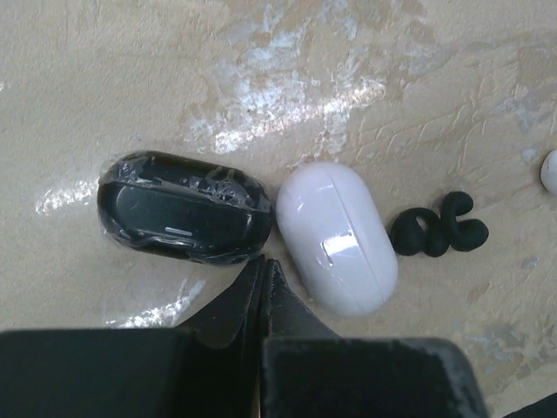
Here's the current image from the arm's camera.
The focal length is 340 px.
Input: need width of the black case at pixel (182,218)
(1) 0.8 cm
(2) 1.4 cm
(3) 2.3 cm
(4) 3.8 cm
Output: 4
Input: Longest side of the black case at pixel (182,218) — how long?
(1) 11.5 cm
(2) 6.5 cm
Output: 2
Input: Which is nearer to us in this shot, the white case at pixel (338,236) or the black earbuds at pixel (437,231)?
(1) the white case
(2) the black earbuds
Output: 1
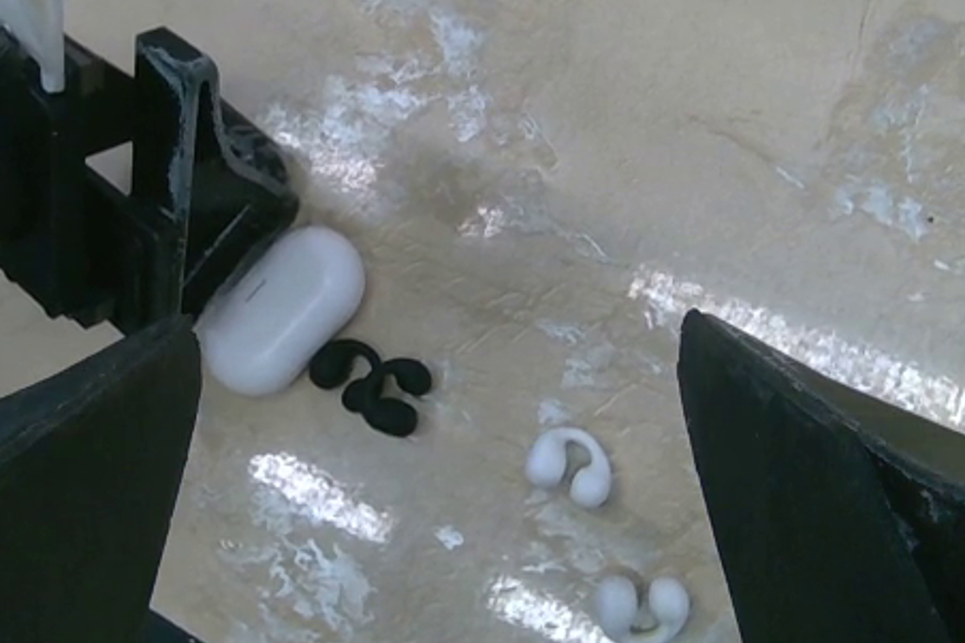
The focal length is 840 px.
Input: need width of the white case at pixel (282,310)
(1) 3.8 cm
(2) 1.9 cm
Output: 1
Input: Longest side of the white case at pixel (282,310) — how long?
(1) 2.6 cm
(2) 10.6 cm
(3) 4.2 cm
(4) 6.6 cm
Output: 4
